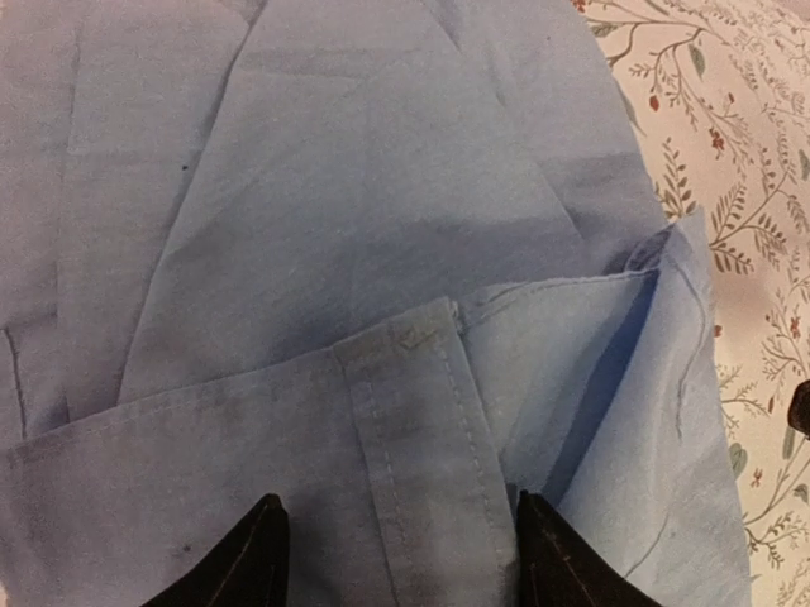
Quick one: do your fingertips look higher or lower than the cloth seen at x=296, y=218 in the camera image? lower
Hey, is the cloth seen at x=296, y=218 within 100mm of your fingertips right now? yes
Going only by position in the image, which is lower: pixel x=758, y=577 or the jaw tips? pixel x=758, y=577
